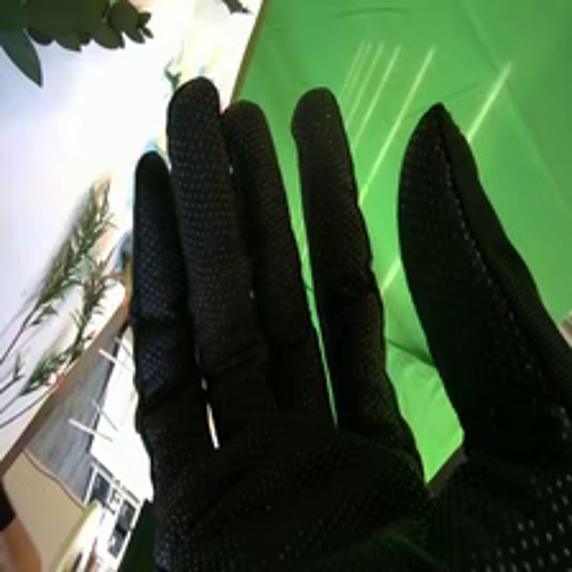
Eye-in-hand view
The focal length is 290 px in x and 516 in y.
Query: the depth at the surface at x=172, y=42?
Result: About 272 mm
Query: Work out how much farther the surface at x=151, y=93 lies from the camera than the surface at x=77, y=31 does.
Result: About 101 mm
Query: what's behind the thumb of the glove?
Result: a bright green sheet or backdrop is behind it.
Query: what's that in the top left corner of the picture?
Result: it's some dark green rounded leaves from a plant.
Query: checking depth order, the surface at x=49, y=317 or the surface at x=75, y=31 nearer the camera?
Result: The surface at x=75, y=31
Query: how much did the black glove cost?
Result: i can't tell what it cost from a photo.
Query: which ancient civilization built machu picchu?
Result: the inca
